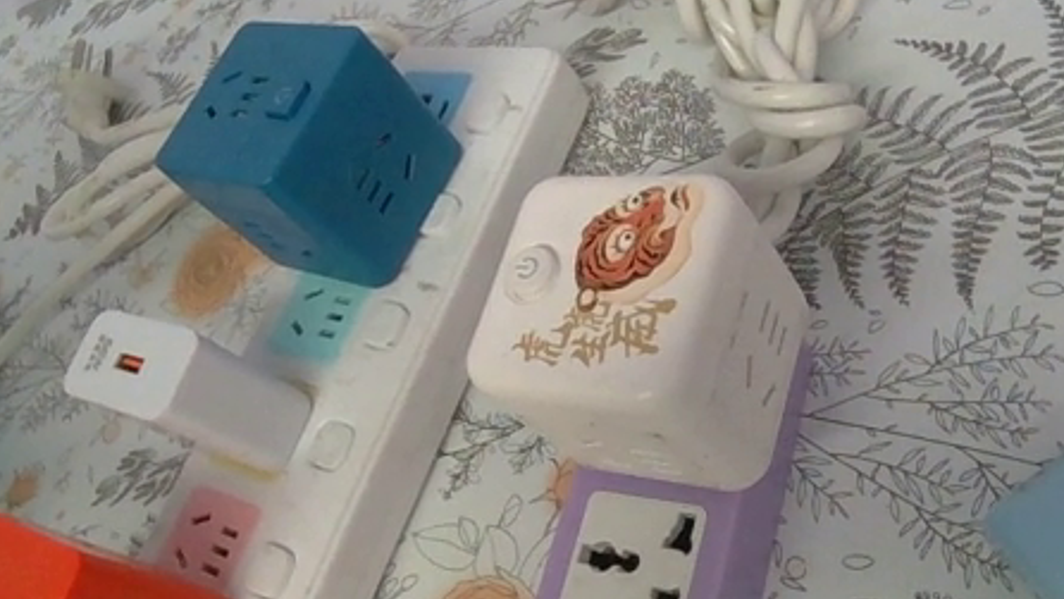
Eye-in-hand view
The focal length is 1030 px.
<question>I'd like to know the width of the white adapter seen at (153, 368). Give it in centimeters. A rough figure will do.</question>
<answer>Looks like 3 centimeters.</answer>
